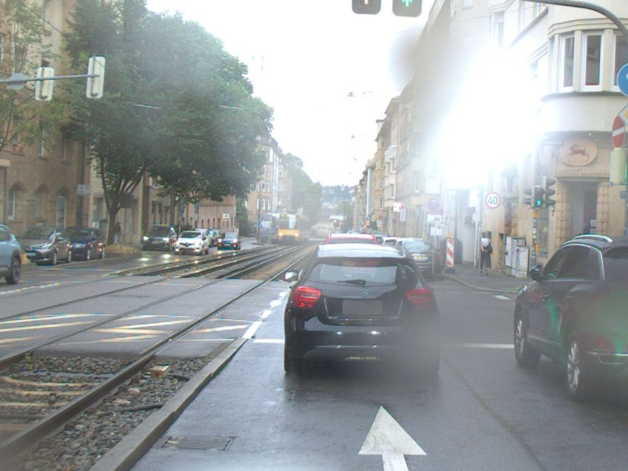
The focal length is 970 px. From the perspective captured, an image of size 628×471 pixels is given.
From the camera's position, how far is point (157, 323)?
15.5 meters

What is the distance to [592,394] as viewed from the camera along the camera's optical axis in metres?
9.11

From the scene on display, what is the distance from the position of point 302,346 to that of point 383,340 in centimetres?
88

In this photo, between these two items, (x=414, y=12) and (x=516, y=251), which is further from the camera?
(x=516, y=251)

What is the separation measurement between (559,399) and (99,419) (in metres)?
4.17

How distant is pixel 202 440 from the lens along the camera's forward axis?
24.9ft

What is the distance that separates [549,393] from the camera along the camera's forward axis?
30.8ft

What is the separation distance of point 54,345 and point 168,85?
41090 millimetres

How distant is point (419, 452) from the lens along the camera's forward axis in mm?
7070

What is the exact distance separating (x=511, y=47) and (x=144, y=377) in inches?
1268

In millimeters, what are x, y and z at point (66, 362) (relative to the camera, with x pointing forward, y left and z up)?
(11598, 2906, -1424)

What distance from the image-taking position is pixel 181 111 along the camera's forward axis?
5163 centimetres

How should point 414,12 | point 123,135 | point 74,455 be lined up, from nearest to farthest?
point 74,455 < point 414,12 < point 123,135

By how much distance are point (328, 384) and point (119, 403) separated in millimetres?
2185

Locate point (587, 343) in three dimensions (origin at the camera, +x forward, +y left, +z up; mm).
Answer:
(8822, -2533, -950)

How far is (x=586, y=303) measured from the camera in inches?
353

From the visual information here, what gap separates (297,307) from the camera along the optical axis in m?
10.4

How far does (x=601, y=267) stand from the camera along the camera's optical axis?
29.0 feet

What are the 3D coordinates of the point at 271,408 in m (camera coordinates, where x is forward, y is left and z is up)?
(8.64, 0.38, -1.47)

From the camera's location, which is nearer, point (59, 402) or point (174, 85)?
point (59, 402)

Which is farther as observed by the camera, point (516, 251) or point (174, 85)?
point (174, 85)

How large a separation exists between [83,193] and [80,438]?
53149mm

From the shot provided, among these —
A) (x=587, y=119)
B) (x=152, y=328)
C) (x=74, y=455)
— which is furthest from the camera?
(x=587, y=119)
